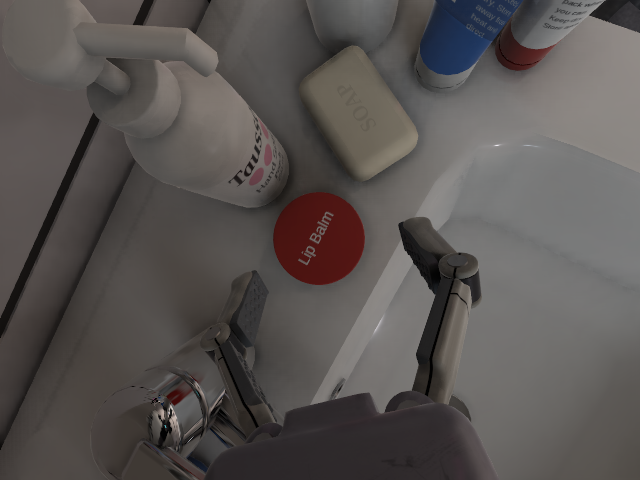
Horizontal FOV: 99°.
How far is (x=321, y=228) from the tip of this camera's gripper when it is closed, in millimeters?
39

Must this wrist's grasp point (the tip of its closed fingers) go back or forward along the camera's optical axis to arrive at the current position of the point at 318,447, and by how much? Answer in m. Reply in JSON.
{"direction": "back", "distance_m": 0.079}

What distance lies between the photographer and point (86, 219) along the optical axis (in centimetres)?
22.2

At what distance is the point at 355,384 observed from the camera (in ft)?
0.94

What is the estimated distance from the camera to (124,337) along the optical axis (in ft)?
0.75

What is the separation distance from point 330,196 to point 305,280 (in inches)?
2.06

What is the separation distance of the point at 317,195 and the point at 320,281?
0.169ft

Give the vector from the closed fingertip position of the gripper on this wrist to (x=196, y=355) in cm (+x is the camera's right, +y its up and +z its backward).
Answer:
(-7.6, -5.3, -2.8)

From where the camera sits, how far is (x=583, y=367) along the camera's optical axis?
26.6cm

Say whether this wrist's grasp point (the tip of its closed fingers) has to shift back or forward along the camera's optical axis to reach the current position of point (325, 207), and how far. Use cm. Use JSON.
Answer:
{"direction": "forward", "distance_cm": 3.4}

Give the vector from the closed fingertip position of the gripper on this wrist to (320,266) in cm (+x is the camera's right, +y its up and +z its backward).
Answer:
(-0.4, -0.3, -3.4)

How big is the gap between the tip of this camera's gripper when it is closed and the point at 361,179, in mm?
80

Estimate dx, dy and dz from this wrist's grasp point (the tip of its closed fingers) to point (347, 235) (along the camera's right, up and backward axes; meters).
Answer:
(0.011, 0.016, -0.031)

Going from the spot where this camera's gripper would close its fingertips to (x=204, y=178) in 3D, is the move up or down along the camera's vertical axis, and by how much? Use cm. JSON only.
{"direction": "up", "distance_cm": 4.2}

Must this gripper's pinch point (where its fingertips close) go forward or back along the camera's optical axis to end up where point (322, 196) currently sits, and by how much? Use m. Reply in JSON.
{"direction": "forward", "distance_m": 0.034}

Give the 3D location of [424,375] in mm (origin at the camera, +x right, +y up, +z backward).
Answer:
(26, -34, -67)

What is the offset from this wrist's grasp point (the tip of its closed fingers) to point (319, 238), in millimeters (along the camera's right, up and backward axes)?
(-5, 14, -34)

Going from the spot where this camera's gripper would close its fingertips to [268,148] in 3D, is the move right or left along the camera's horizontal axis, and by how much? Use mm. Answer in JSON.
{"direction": "left", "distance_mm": 35}

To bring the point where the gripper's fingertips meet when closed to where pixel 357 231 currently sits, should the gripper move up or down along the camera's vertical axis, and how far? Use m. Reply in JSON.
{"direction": "up", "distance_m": 0.018}

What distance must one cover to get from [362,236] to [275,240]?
5.3 centimetres
